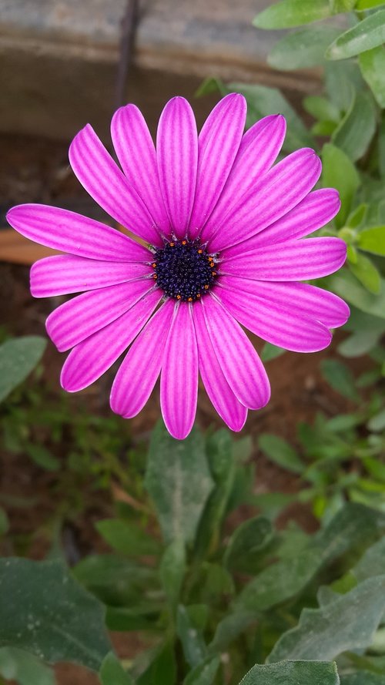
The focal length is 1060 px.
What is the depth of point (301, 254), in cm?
19.1
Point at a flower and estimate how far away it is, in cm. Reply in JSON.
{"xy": [188, 260], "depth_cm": 20.9}
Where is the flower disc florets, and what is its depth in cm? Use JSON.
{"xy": [184, 270], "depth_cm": 20.7}
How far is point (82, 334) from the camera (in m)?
0.20
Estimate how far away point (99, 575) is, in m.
0.29
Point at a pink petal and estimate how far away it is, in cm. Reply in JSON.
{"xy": [75, 233], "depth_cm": 19.5}
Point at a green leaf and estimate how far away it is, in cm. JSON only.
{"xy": [177, 481], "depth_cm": 26.7}
